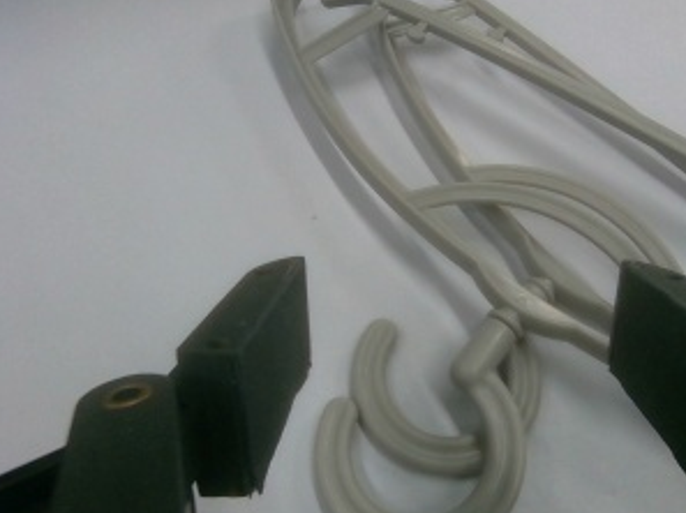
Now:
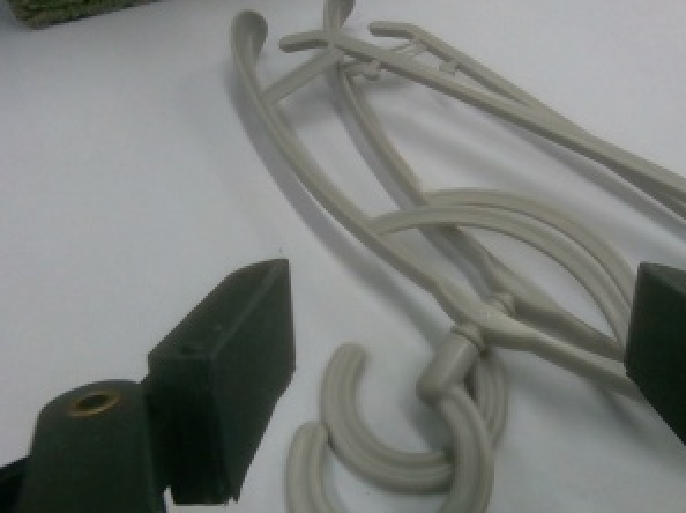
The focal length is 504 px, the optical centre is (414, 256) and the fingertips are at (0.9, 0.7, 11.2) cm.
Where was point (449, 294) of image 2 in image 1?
[487, 276]
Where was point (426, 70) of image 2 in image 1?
[473, 36]
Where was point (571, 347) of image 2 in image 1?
[608, 339]
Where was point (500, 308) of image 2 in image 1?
[538, 294]
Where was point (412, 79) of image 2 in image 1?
[456, 44]
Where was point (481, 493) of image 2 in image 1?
[512, 483]
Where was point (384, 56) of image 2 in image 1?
[429, 17]
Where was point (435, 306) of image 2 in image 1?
[472, 287]
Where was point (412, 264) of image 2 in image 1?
[451, 242]
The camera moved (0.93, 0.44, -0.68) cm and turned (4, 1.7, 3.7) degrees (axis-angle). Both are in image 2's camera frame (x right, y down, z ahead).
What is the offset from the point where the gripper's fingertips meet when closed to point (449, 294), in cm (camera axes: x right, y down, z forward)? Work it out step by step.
In image 1: (487, 276)
Lens distortion: small
With the camera's turn undone = (487, 276) rotated by (-4, -1.7, -3.7) degrees = (474, 307)
Shift in x = 474 - 449 = 25 px
Pixels from centre = 474 - 414 = 60 px
Depth = (focal length · move right - pixels from centre · move ahead) / shift = (504 · 0.93 - 60 · (-0.68)) / 25 = (468.72 - (-40.8)) / 25 = 509.52 / 25 = 20.4 cm
Right of the camera = (x - centre x) · depth / focal length = (449 - 414) · 20.4 / 504 = 1.4 cm
Down from the camera = (y - centre y) · depth / focal length = (294 - 256) · 20.4 / 504 = 1.5 cm
Offset = (right, down, depth) - fingertips = (1.4, 1.5, 20.4) - (0.9, 0.7, 11.2) = (0.5, 0.8, 9.2) cm
Would closing now pinch that exact spot? no
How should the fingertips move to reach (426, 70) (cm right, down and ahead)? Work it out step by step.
In image 1: (473, 36)
Lens distortion: small
With the camera's turn undone = (473, 36) rotated by (-4, -1.7, -3.7) degrees = (444, 74)
Shift in x = 444 - 426 = 18 px
Pixels from centre = 444 - 414 = 30 px
Depth = (focal length · move right - pixels from centre · move ahead) / shift = (504 · 0.93 - 30 · (-0.68)) / 18 = (468.72 - (-20.4)) / 18 = 489.12 / 18 = 27.2 cm
Right of the camera = (x - centre x) · depth / focal length = (426 - 414) · 27.2 / 504 = 0.6 cm
Down from the camera = (y - centre y) · depth / focal length = (70 - 256) · 27.2 / 504 = -10.0 cm
Offset = (right, down, depth) - fingertips = (0.6, -10.0, 27.2) - (0.9, 0.7, 11.2) = (-0.3, -10.7, 16.0) cm
Would closing now pinch that exact spot? no
